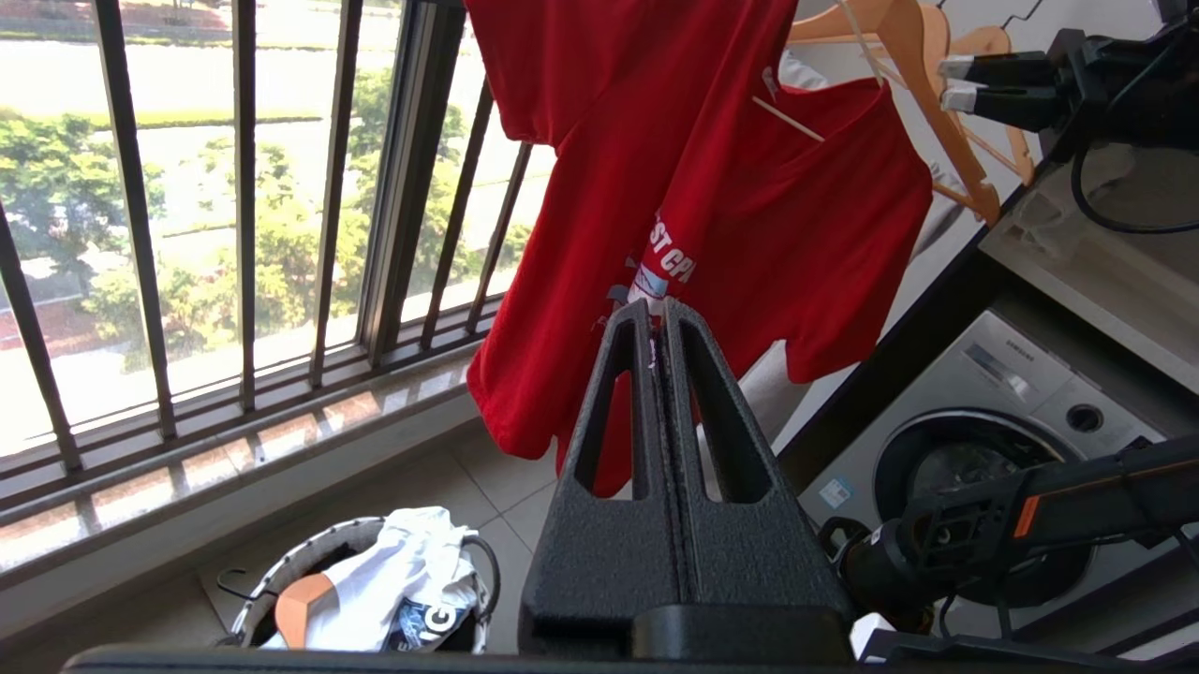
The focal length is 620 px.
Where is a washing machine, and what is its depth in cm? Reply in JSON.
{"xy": [1026, 399], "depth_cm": 127.9}
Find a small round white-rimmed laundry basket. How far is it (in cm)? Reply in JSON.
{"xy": [347, 536], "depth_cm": 100.6}
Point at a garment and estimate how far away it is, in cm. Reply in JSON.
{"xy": [726, 213], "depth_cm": 63.3}
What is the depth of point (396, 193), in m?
1.045
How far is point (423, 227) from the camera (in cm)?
117.0
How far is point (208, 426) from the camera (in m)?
1.020
